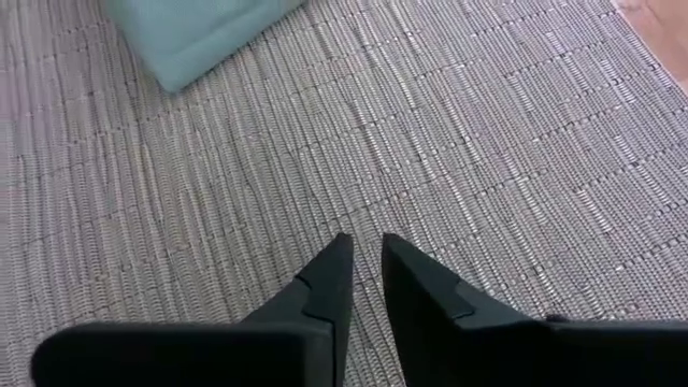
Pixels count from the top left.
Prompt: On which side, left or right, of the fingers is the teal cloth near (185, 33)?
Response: left

